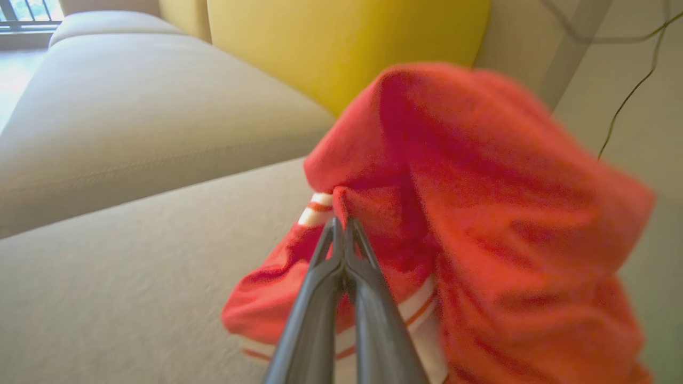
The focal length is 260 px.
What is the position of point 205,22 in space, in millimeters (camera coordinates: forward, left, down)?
(1117, 586, -705)

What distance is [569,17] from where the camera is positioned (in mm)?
464

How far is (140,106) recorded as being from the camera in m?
0.474

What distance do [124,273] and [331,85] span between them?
512 millimetres

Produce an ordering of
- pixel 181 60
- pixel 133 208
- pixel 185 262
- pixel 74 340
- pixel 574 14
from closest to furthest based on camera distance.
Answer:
pixel 74 340 → pixel 185 262 → pixel 133 208 → pixel 574 14 → pixel 181 60

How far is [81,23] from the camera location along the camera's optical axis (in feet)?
4.154

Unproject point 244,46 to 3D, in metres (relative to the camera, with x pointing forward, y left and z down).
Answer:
(0.865, 0.317, -0.459)

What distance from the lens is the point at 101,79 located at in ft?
1.890

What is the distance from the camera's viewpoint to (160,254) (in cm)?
19.0

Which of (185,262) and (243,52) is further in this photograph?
(243,52)

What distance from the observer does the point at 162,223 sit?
21.7 cm

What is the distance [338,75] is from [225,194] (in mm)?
403

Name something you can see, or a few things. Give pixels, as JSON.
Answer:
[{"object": "white band", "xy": [311, 217]}]

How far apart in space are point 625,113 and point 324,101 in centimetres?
70.3

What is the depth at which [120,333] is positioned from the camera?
0.472 feet

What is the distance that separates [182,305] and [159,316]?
13 mm

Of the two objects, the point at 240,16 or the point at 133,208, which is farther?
the point at 240,16

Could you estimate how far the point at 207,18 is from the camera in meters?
1.097
